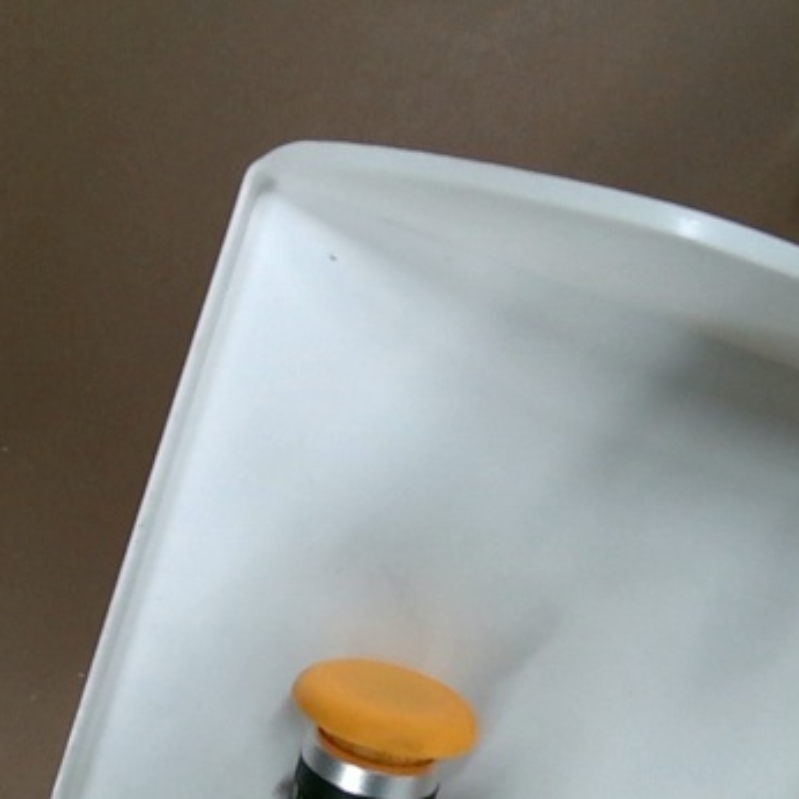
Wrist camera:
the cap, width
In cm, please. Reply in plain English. The cap has a width of 3.7 cm.
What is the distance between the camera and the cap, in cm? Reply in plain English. The z-distance from the camera to the cap is 16.8 cm.
